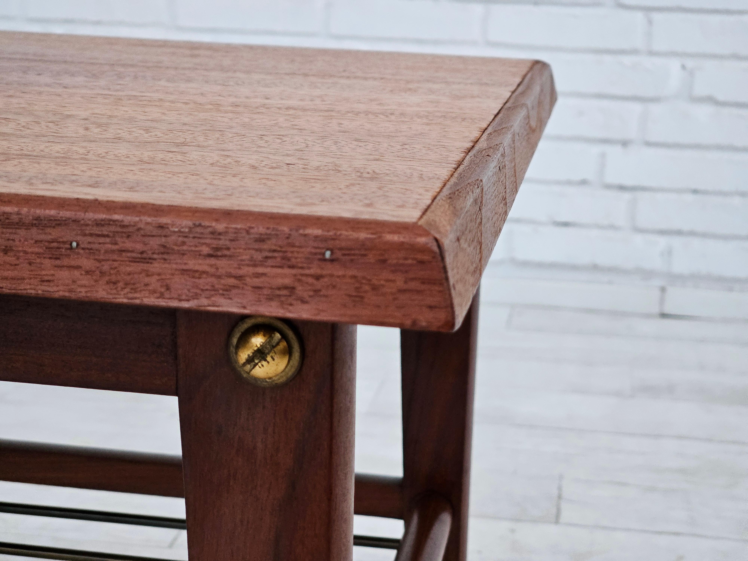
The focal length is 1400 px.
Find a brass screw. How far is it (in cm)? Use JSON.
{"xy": [265, 351], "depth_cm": 33.1}
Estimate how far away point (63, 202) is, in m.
0.32
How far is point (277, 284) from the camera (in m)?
0.31
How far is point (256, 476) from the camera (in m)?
0.35
